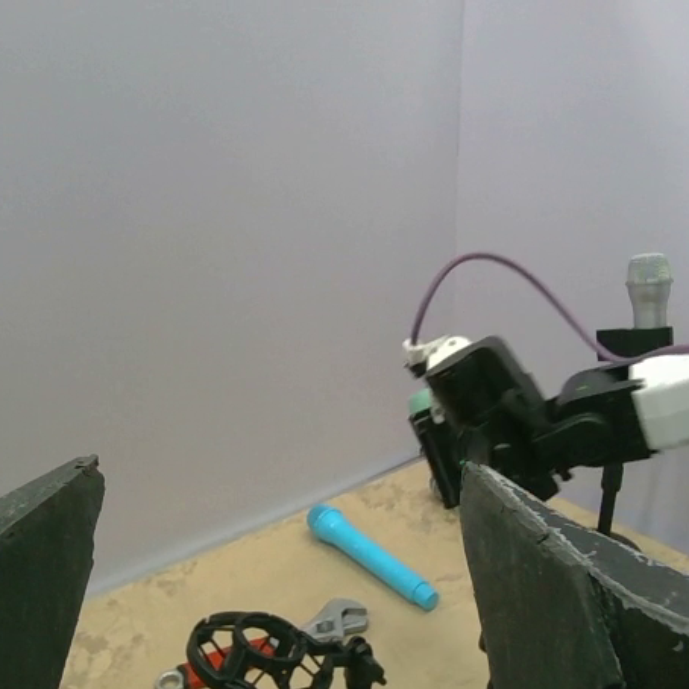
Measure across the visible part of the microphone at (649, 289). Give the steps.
Actual size ≈ 8.4 cm
Opposite edges: (649, 254), (649, 328)
Size in the image = 328 - 254 = 74 px
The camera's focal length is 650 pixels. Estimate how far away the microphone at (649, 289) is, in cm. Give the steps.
Distance from the camera = focal length · actual size / size in the image = 650 · 8.4 / 74 = 73.8 cm
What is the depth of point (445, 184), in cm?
107.7
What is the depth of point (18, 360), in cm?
73.4
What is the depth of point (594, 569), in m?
0.09
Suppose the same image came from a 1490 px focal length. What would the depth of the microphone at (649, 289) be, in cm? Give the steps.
Distance from the camera = focal length · actual size / size in the image = 1490 · 8.4 / 74 = 169.1 cm
